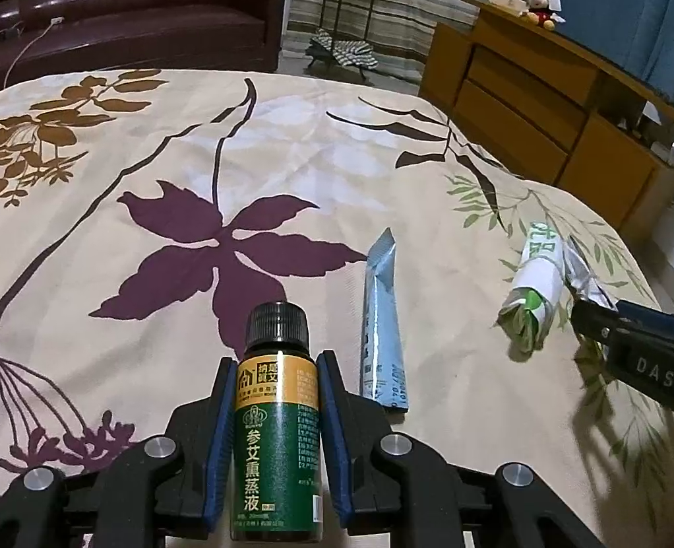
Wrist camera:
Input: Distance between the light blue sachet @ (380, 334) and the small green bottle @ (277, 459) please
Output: Roughly 3.1in in a straight line.
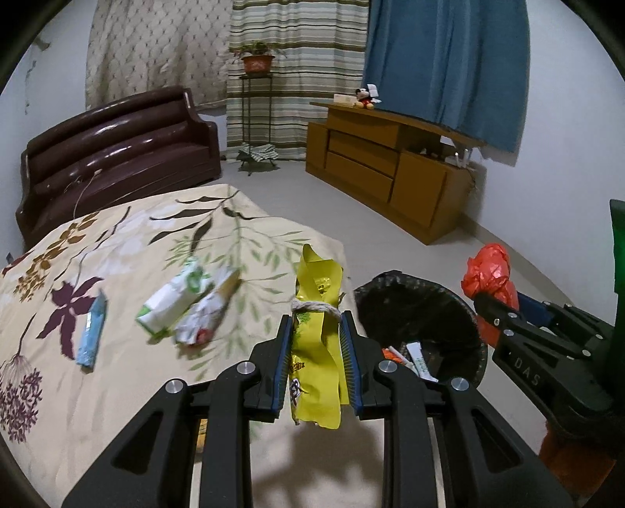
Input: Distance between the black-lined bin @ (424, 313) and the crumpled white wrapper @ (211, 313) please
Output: Roughly 14.3in in a straight line.
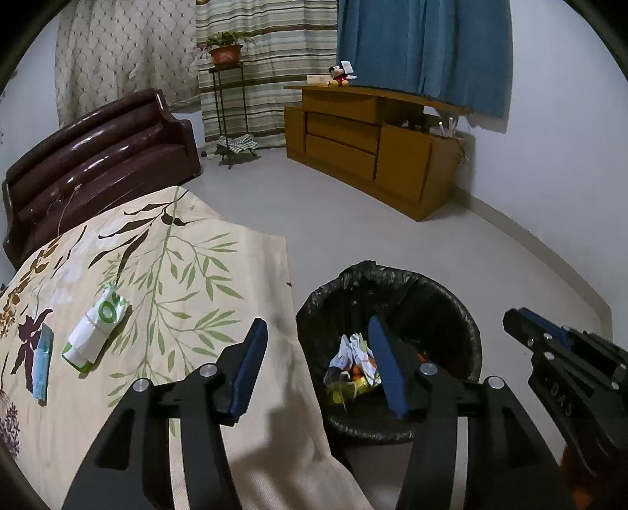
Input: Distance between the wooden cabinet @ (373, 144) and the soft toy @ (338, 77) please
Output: Roughly 25.3in in a straight line.
